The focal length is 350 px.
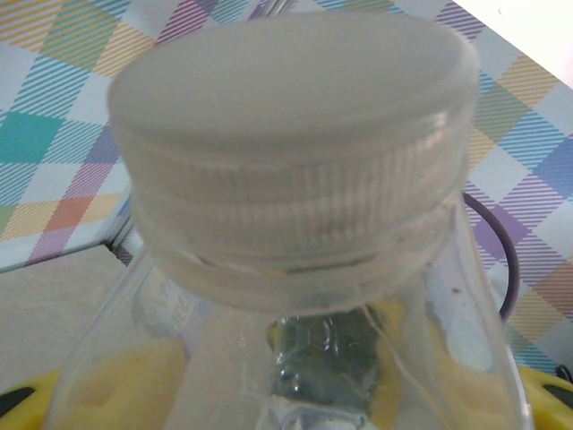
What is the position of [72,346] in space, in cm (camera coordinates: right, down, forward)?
(-38.4, 23.9, 63.9)

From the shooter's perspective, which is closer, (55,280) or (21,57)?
(21,57)

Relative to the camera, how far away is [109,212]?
2.818 feet

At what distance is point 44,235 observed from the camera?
708 millimetres

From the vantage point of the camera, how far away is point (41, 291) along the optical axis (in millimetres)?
685

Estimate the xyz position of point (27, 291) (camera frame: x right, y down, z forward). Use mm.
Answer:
(-486, 144, 665)

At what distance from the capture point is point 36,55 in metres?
0.440

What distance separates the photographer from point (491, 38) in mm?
540

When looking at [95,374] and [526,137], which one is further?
[526,137]

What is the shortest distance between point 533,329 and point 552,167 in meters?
0.295

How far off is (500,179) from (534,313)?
10.19 inches

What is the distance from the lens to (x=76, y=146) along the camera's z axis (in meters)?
0.609

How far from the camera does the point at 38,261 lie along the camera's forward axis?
2.460ft

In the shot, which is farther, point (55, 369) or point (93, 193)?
point (93, 193)

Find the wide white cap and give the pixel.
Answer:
(295, 134)

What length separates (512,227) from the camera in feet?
1.972

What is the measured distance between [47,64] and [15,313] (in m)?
0.437

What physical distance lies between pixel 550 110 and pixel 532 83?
5.1cm
